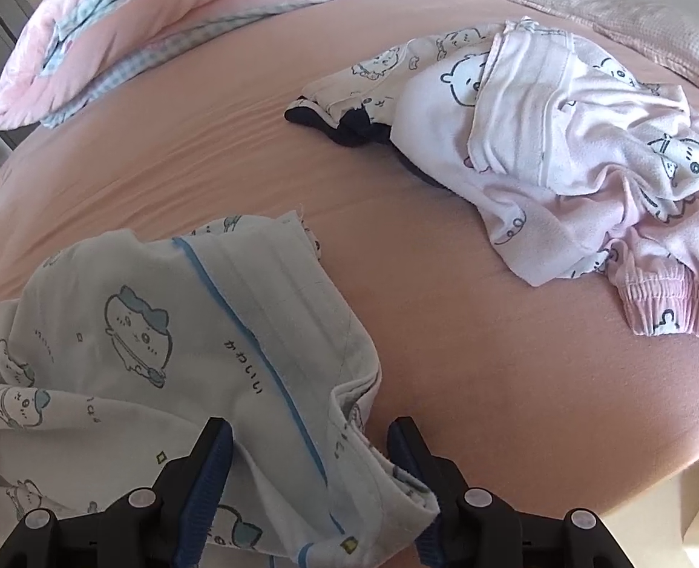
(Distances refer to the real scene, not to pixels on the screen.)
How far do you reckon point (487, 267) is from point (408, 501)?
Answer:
About 0.098 meters
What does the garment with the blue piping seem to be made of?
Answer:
It seems to be made of soft woven fabric.
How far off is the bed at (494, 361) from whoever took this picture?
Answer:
About 0.122 meters
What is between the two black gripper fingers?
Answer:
Part of the white printed cloth with blue piping is between the gripper fingers.
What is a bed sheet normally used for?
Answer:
Covering a mattress
